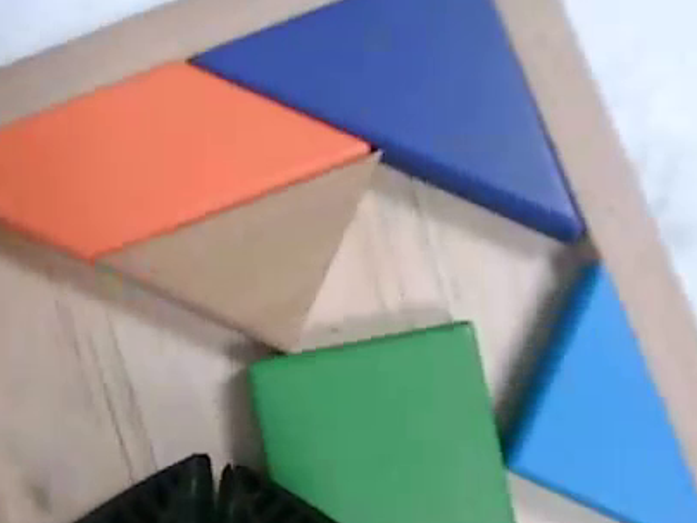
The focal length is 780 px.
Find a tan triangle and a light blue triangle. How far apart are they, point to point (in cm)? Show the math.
Tan triangle: at (244, 259), depth ≈ 13.7 cm
Light blue triangle: at (615, 416), depth ≈ 13.6 cm
Difference across the image ≈ 7.0 cm
Depth difference = 13.7 - 13.6 = 0.1 cm
Straight-line distance = sqrt(difference across the image^2 + depth difference^2) = sqrt(7.0^2 + 0.1^2) = 7.0 cm
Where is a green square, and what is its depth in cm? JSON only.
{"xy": [380, 442], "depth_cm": 13.5}
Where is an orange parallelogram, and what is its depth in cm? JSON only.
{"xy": [135, 151], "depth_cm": 13.7}
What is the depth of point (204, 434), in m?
0.14
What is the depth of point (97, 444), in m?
0.14
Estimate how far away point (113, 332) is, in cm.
14.5
